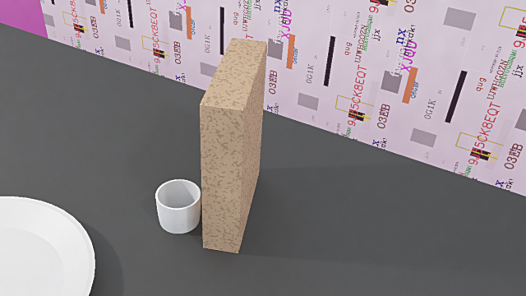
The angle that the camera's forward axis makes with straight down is 53 deg.
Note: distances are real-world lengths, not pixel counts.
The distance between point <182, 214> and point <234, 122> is 11.8 centimeters.
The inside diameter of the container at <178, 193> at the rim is 3.5 centimeters.
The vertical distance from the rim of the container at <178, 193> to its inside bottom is 2.8 centimeters.
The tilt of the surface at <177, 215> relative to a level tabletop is 89 deg.
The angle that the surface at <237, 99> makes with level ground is 0 deg.
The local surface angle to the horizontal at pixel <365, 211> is 0 deg.
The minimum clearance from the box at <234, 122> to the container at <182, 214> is 1.0 centimeters.
